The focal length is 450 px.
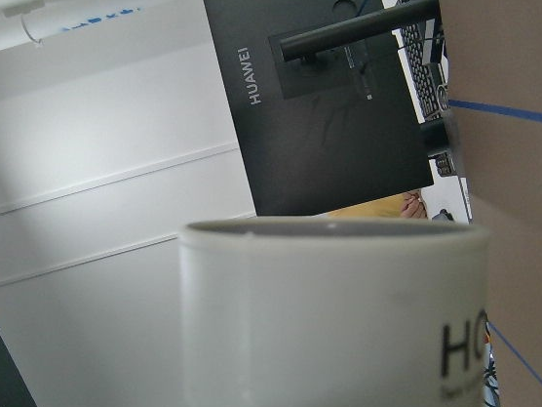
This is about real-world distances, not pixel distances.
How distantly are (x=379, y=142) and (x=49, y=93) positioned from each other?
2.319m

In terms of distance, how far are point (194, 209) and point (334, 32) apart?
2103mm

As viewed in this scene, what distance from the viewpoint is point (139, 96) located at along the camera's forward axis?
2558 millimetres

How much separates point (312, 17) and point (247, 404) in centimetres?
80.0

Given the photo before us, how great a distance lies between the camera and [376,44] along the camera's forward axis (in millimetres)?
801

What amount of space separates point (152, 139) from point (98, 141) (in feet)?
0.992

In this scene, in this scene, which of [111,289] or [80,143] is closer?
[80,143]

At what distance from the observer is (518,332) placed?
2.199 feet

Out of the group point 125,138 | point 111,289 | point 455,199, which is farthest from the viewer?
point 111,289

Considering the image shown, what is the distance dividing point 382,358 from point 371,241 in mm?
30

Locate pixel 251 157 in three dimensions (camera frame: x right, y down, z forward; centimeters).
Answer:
(-3.5, -8.0, 79.1)

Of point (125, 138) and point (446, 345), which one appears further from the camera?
point (125, 138)

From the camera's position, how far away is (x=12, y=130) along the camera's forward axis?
2593mm

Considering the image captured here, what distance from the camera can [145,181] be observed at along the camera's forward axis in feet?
8.785

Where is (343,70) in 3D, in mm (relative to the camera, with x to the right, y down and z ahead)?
(129, -235, 796)

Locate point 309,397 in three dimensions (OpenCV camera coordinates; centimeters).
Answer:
(1.0, 4.8, 11.1)

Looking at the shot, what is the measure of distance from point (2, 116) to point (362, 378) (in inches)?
115.84

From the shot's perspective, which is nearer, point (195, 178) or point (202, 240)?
point (202, 240)

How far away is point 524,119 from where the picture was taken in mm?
497

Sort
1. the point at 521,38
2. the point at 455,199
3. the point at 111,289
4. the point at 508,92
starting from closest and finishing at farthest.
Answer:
the point at 521,38
the point at 508,92
the point at 455,199
the point at 111,289

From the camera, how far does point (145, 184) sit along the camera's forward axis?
2.684 meters

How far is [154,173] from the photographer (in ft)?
8.750

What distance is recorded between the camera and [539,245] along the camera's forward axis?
53.8cm
